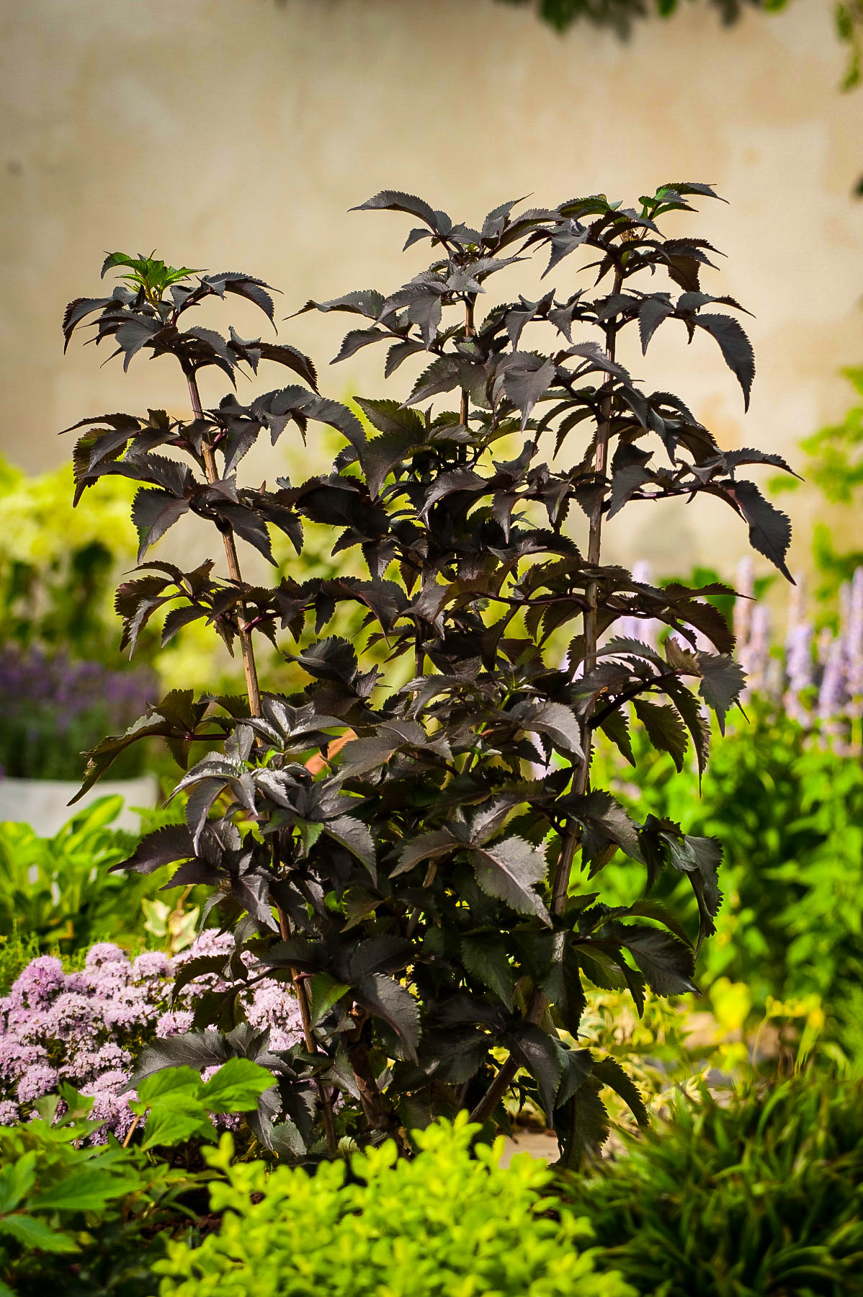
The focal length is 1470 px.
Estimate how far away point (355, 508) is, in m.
1.742
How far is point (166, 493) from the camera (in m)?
1.677
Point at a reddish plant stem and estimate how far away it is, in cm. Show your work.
Position in the image: (580, 772)
Opposite edges: (490, 1115), (619, 272)
Size in the image = sqrt((619 - 490)^2 + (1115 - 272)^2) = 853 px
True size: about 101.8 cm
Distance from the camera = focal length * true size / size in the image = 1470 * 101.8 / 853 = 175.4 cm
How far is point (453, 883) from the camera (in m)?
1.709
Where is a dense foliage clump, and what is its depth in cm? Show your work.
Position in the image: (470, 682)
Opposite edges: (399, 1134), (462, 223)
Size in the image = sqrt((462 - 399)^2 + (1134 - 223)^2) = 913 px
True size: about 106.1 cm
Distance from the camera = focal length * true size / size in the image = 1470 * 106.1 / 913 = 170.8 cm
